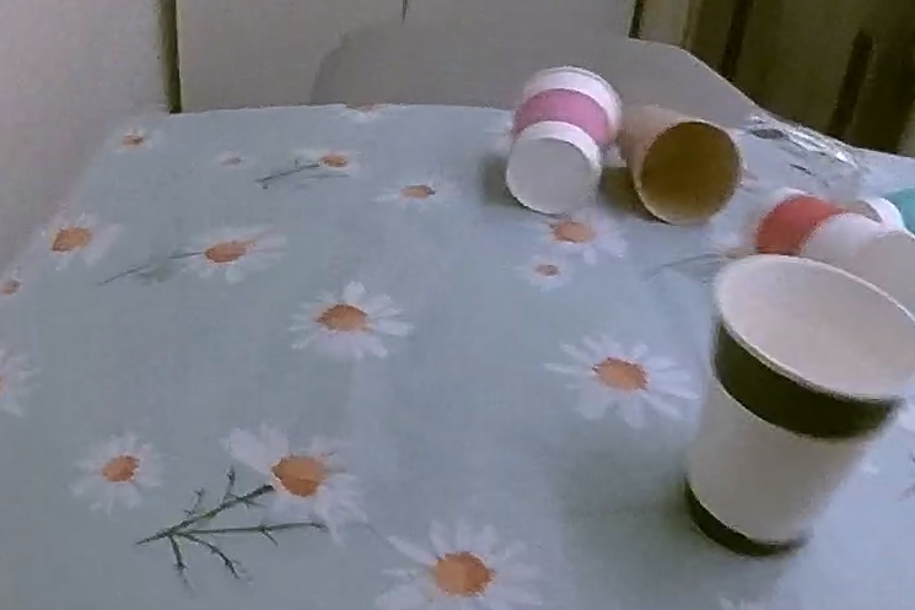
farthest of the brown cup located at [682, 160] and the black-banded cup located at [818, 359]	The brown cup.
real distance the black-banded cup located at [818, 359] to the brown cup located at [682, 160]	282 millimeters.
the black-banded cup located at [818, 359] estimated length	103 millimeters.
